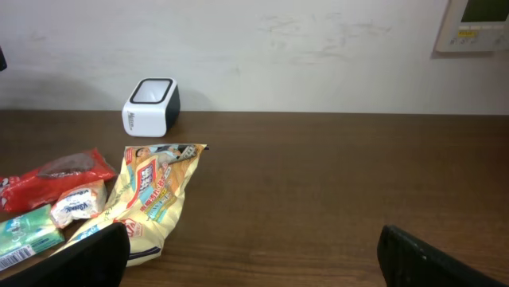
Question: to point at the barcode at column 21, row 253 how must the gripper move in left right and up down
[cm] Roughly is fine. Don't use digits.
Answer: Left twenty-four centimetres, then down fifteen centimetres.

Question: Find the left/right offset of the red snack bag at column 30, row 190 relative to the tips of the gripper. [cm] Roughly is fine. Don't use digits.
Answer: Left twenty-nine centimetres.

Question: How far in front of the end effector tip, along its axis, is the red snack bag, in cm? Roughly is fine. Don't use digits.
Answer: Twenty centimetres.

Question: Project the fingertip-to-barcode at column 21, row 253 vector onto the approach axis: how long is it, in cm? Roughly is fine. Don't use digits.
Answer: Twelve centimetres.

